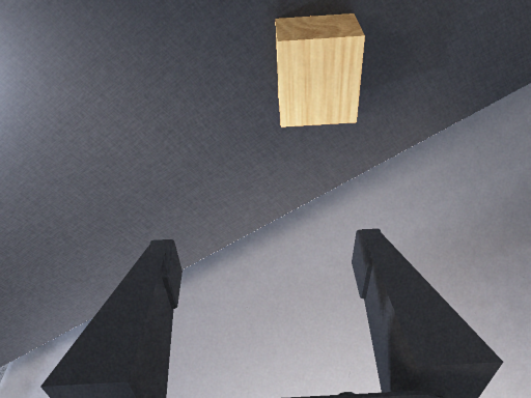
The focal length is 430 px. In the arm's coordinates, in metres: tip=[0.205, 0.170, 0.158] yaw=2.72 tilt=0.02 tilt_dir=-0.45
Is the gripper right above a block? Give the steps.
Block: at (318, 68)
Going straight down, the gripper lands at: (261, 29)
Gap right in the picture ≈ 0.040 m
Gap up in the picture ≈ -0.014 m
Picture right, in the arm's axes = (cos(yaw), sin(yaw)) = (cos(2.72), sin(2.72)) = (-0.912, 0.409)
Picture up, in the arm's axes = (-sin(yaw), cos(yaw)) = (-0.409, -0.912)
Move = gap right · picture right + gap up · picture up = 0.040 · (-0.912, 0.409) + (-0.014) · (-0.409, -0.912) = (-0.031, 0.029) m
Goal = tip + move = (0.205, 0.170) + (-0.031, 0.029) = (0.174, 0.199) m
Distance to move = √((-0.031)² + 0.029²) = 0.042 m
Lined up (within 0.02 m)? 0.042 ≥ 0.02, so no
